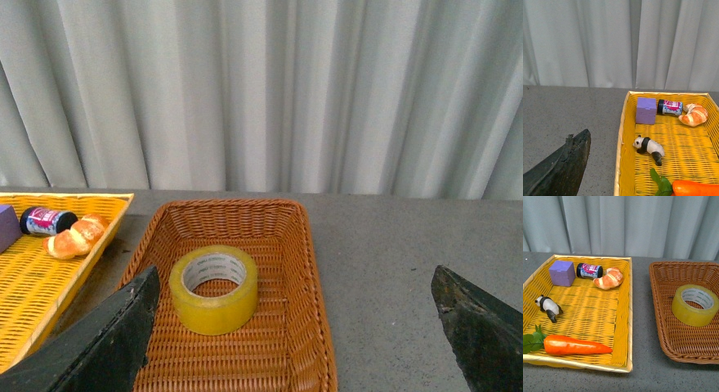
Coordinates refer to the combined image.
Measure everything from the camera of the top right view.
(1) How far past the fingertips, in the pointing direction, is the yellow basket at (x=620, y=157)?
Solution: About 16.1 cm along the axis.
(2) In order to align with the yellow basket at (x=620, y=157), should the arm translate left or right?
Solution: It's left for the yellow basket at (x=620, y=157).
